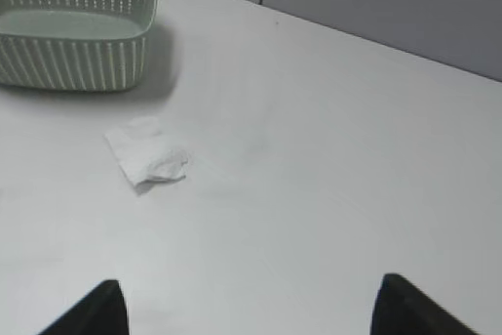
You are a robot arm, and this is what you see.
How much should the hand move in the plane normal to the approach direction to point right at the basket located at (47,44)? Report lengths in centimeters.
left 18.4, then up 3.3

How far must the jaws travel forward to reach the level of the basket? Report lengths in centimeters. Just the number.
37.8

